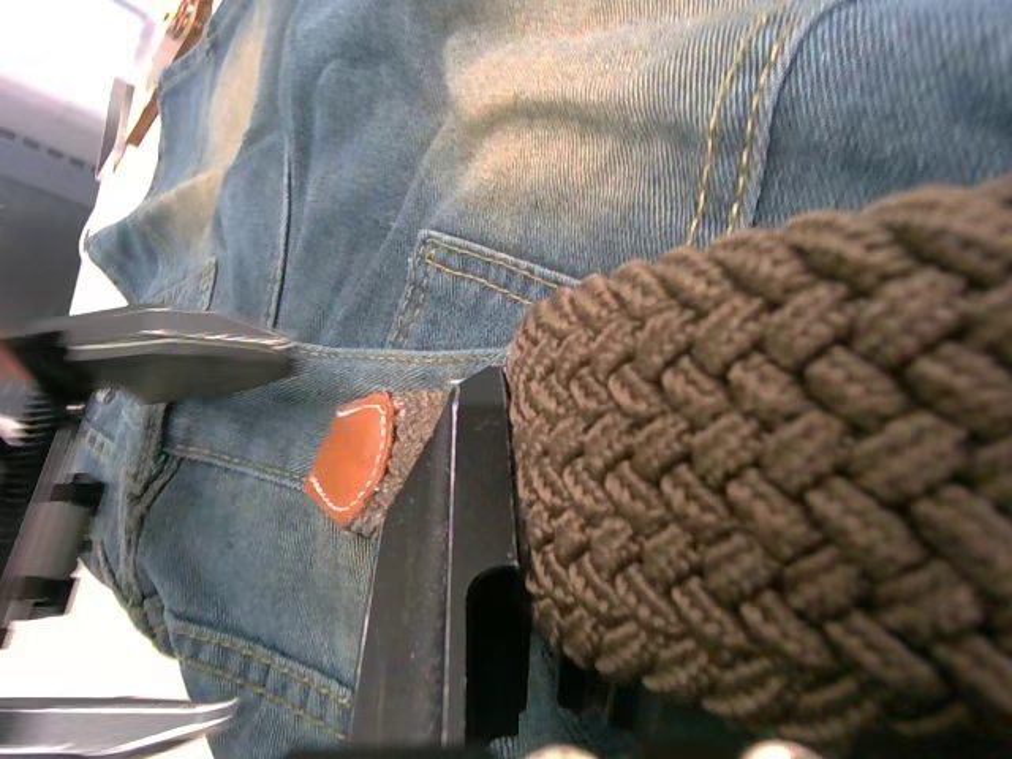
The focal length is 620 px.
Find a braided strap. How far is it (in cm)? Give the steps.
Location: (764, 419)
Endpoints: (760, 231), (760, 729)
Size in pixels = 729 - 231 = 498 px
True size: about 4.5 cm
Distance = focal length * true size / size in pixels = 620 * 4.5 / 498 = 5.6 cm
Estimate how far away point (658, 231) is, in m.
0.110
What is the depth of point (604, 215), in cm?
11.9
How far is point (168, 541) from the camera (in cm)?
18.6
